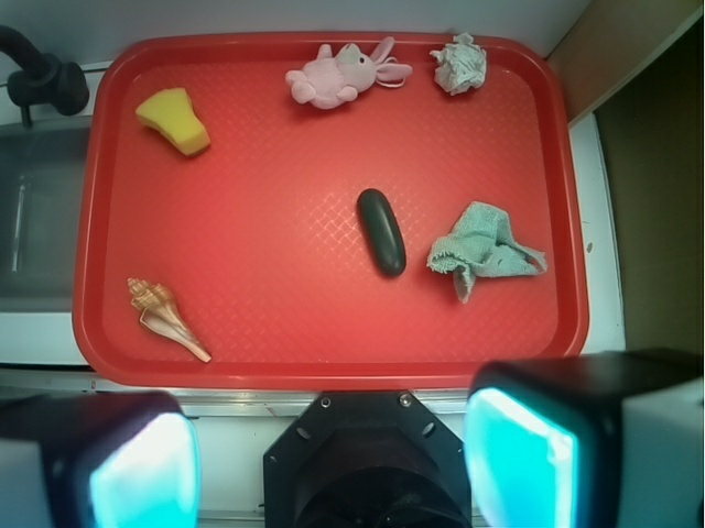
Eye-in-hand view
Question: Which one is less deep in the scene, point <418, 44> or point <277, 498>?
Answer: point <277, 498>

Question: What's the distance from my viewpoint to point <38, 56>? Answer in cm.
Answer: 26.4

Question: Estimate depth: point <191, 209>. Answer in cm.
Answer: 29.3

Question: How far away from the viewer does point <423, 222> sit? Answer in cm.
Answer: 29.2

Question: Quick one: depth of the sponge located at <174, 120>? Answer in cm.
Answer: 28.6

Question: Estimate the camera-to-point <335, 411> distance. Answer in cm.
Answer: 26.0

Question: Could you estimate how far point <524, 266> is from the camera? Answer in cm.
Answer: 27.7

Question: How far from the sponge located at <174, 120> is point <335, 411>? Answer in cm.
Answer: 25.9

